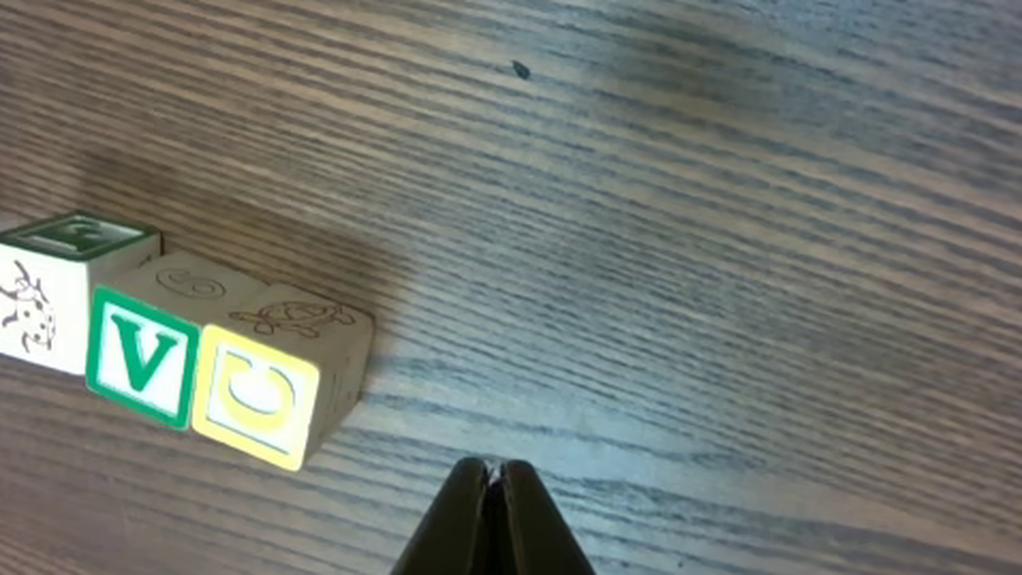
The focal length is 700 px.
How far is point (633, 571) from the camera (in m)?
0.18
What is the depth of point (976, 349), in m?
0.15
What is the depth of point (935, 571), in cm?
16.1
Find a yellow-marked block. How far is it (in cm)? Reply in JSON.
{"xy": [255, 383], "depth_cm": 15.8}
